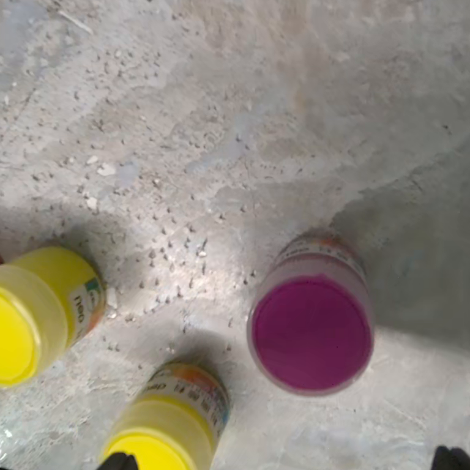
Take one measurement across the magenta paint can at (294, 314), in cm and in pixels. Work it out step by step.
Real span ≈ 3.1 cm
Edge pixels: (248, 318), (371, 309)
Span in pixels = sqrt((371 - 248)^2 + (318 - 309)^2) = 123 px
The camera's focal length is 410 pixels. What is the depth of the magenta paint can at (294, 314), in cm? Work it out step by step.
Depth = focal length * real span / span in pixels = 410 * 3.1 / 123 = 10.3 cm
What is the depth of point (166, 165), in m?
0.132
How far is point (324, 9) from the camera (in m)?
0.115
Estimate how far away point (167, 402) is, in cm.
13.1
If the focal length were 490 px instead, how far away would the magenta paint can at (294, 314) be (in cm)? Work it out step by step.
Depth = focal length * real span / span in pixels = 490 * 3.1 / 123 = 12.3 cm
